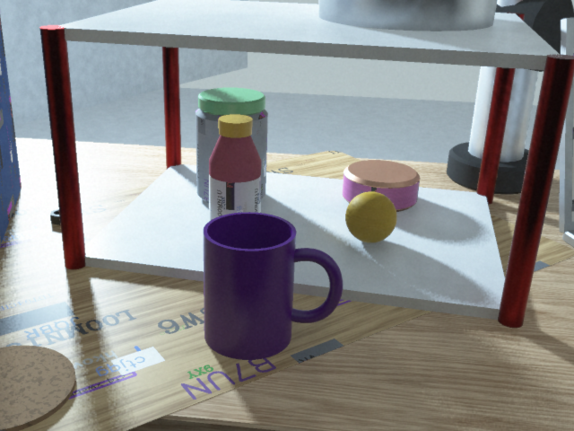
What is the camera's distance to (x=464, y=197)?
2.601ft

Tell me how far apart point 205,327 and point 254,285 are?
0.06 metres

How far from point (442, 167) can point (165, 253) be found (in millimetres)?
450

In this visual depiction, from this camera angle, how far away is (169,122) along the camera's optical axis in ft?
2.74

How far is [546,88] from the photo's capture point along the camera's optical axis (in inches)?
18.92

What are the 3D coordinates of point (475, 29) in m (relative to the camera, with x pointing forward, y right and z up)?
(0.596, 0.165, 0.163)

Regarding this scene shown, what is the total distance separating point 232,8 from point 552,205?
1.433ft

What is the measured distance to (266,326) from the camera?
488 millimetres

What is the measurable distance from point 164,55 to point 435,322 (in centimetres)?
46.1

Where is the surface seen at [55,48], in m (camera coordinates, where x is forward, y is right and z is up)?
(0.534, -0.187, 0.135)

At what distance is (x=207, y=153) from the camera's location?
71.4 cm

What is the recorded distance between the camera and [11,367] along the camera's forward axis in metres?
0.47

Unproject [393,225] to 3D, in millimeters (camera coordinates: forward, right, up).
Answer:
(649, 102, -10)

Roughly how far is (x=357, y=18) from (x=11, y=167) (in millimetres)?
410

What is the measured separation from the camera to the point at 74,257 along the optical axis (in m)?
0.61

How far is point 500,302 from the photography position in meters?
0.57

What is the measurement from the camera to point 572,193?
0.71 meters
